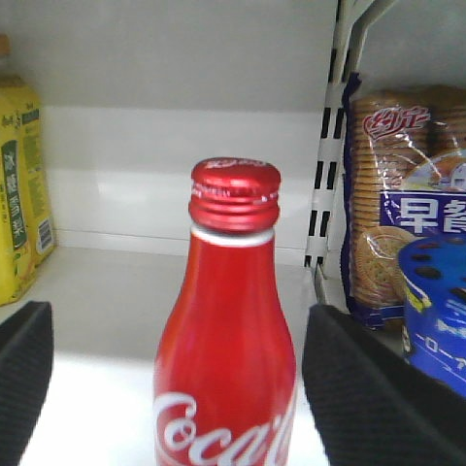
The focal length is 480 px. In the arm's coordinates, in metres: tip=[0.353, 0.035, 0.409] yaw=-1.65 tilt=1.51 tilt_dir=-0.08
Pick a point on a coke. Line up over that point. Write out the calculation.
Coke: pixel (227, 321)
Where the gripper would land: below the image
Offset right in the image ~ 0.014 m
Offset up in the image ~ 0.023 m
Image right, in the arm's axes = (cos(yaw), sin(yaw)) = (cos(-1.65), sin(-1.65)) = (-0.079, -0.997)
Image up, in the arm's axes = (-sin(yaw), cos(yaw)) = (0.997, -0.079)
Move = offset right * image right + offset up * image up = 0.014 * (-0.079, -0.997) + 0.023 * (0.997, -0.079) = (0.022, -0.016) m
Target = tip + move = (0.353, 0.035) + (0.022, -0.016) = (0.375, 0.019) m
Distance to move = sqrt(0.022**2 + (-0.016)**2) = 0.027 m
Lined up before moving (within 0.02 m)? 0.027 >= 0.02, so no
